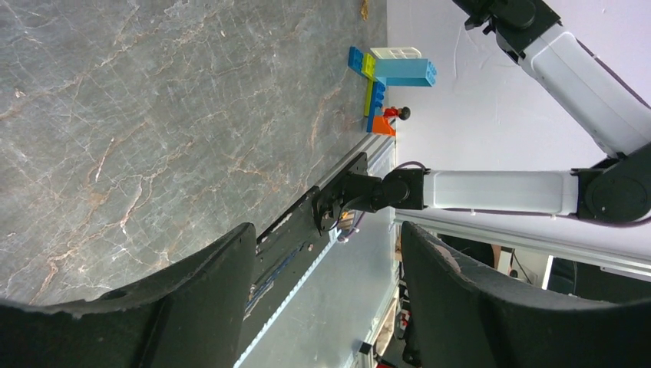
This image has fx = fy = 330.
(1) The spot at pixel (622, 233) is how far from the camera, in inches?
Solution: 28.0in
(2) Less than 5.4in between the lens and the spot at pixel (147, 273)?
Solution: no
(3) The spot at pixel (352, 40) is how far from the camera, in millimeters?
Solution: 548mm
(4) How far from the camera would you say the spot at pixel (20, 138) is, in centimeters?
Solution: 19.0cm
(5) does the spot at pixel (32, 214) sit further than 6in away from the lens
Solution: yes
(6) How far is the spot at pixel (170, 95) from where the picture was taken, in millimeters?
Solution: 270mm
